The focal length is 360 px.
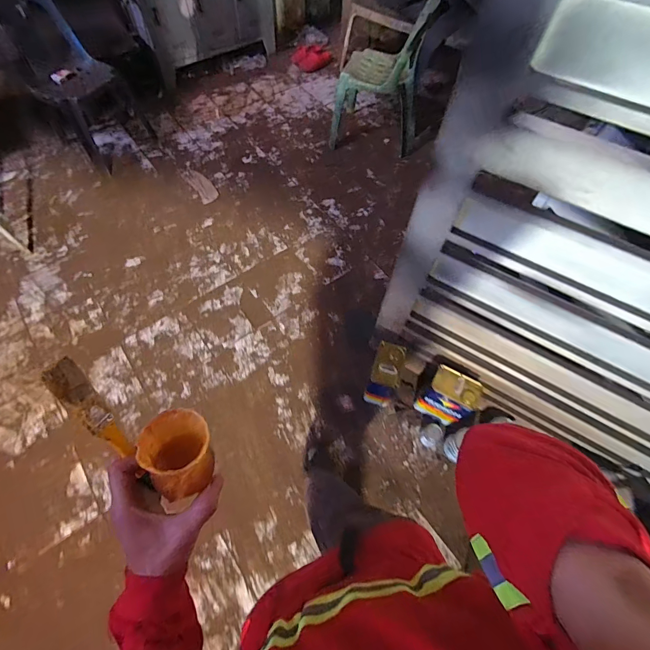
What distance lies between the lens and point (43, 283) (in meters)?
1.77

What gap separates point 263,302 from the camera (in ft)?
5.78

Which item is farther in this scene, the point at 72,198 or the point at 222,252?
the point at 72,198

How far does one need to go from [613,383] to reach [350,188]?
5.422 feet

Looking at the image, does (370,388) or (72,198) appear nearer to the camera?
(370,388)

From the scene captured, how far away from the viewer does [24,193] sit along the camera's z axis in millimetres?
2090

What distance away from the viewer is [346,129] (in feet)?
7.52

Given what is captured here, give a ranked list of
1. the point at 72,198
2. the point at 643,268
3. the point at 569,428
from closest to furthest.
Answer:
the point at 643,268, the point at 569,428, the point at 72,198

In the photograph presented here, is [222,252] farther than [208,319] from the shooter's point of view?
Yes

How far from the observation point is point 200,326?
1.70 metres

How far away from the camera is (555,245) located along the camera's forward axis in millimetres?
803

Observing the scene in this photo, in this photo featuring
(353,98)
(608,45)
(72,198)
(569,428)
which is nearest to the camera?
(608,45)

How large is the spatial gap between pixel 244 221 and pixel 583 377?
5.533 ft

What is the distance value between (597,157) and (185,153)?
2265 millimetres

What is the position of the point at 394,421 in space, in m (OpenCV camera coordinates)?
(0.286, 0.393, 1.497)

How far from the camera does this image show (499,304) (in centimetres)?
103.6

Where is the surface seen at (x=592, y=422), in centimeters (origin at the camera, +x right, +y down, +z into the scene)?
(87.2, 31.5, 119.3)

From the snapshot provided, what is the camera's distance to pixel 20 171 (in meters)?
2.16

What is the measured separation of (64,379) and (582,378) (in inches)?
49.23

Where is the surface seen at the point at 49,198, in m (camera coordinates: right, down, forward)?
(-1.625, -0.746, 2.093)

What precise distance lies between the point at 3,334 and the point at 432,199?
1.96m

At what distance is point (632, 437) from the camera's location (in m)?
1.13

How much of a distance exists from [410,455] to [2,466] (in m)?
1.58
